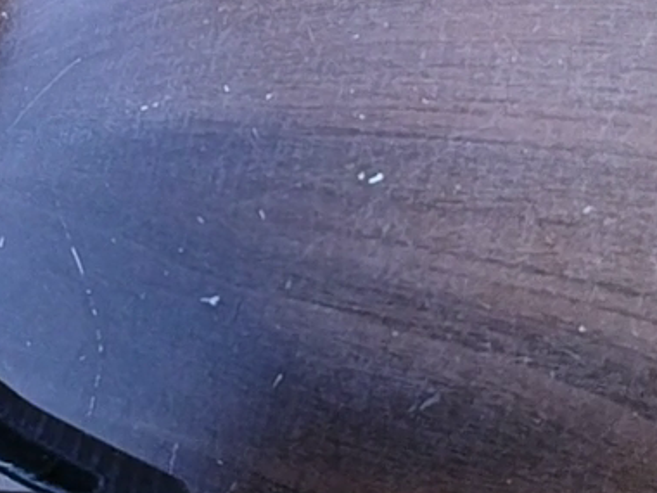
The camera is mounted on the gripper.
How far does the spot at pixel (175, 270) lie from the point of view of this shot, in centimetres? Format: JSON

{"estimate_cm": 14.4}

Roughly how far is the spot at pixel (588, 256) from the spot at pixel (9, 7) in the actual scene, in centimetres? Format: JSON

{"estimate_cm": 30.8}

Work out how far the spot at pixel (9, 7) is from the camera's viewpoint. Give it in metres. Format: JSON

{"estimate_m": 0.270}

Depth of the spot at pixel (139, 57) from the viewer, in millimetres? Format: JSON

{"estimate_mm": 178}

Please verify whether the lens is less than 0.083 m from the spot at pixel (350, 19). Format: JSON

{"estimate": false}

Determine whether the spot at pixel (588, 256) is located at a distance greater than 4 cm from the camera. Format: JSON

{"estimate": true}

